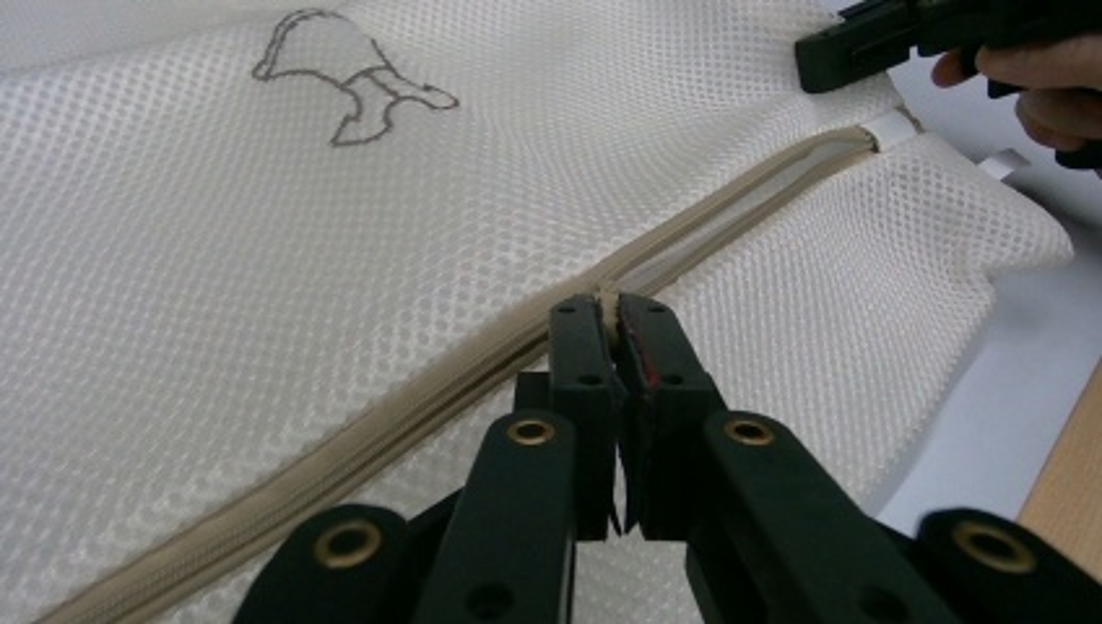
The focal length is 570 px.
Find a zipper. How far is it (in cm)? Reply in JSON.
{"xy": [232, 536], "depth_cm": 10.3}
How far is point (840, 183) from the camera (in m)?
0.21
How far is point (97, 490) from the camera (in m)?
0.11
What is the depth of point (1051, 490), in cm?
19.7
